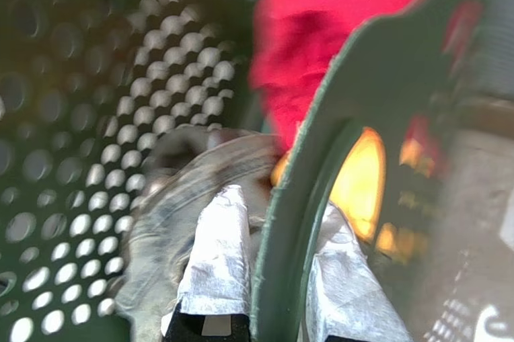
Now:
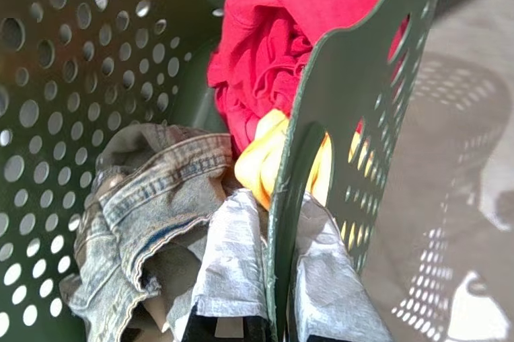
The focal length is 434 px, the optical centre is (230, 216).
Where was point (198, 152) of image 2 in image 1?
[243, 152]
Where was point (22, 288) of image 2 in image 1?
[75, 287]
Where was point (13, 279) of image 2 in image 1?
[64, 278]
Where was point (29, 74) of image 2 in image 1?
[81, 80]
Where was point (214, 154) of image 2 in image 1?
[259, 155]
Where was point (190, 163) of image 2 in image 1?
[234, 164]
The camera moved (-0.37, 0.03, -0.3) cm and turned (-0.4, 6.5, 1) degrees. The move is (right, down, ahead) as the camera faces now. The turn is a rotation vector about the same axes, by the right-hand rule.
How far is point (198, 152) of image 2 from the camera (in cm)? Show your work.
Match in image 1: (243, 152)
Lens distortion: small
Without the rotation = (243, 152) rotated by (0.4, -6.5, -1) degrees = (193, 149)
Parallax in x = 193 − 198 = -5 px, too small to triangulate
Depth ≈ 32.0 cm
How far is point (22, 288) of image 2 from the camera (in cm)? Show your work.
Match in image 1: (75, 287)
Lens distortion: small
Without the rotation = (75, 287) rotated by (0.4, -6.5, -1) degrees = (18, 291)
Parallax in x = 18 − 22 = -4 px, too small to triangulate
Depth ≈ 27.1 cm
